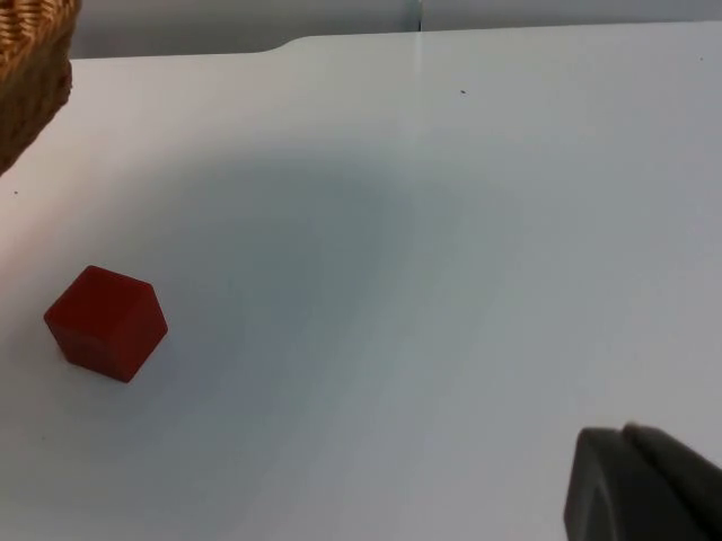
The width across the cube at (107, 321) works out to 3 in.
